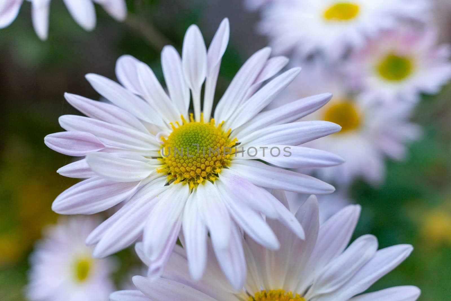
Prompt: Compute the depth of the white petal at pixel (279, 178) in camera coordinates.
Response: 4.0 inches

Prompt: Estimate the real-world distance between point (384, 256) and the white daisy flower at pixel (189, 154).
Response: 1.7 inches

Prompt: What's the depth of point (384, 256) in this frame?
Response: 4.3 inches

